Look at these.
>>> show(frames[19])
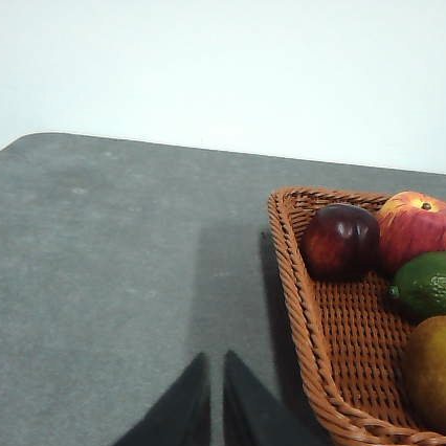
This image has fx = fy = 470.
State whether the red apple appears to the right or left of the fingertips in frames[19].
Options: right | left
right
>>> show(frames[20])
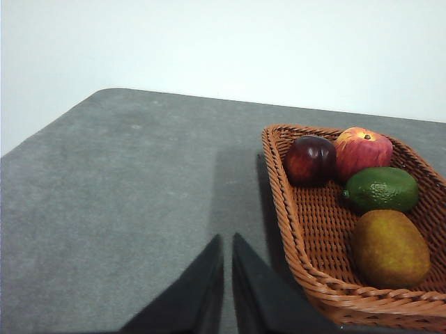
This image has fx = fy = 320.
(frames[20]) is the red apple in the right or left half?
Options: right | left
right
